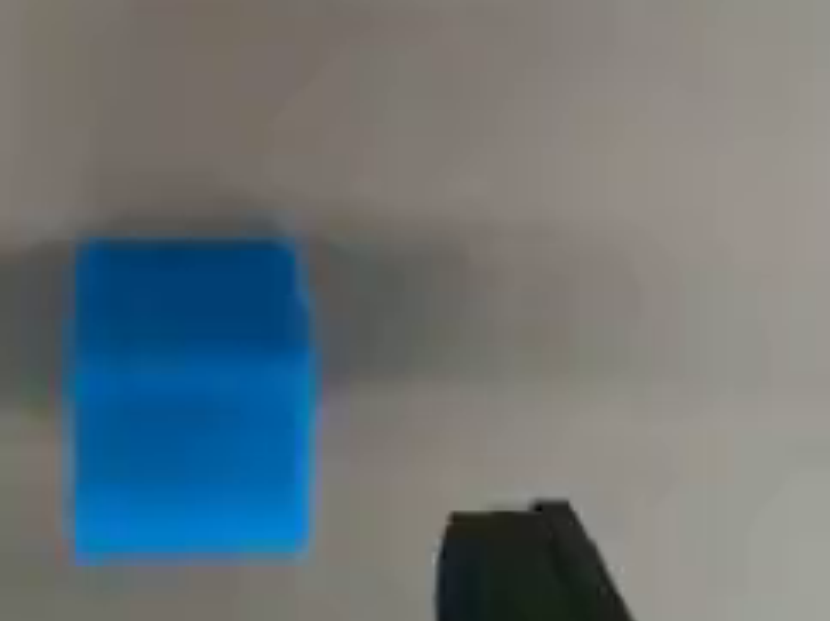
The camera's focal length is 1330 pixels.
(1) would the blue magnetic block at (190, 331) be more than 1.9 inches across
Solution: no
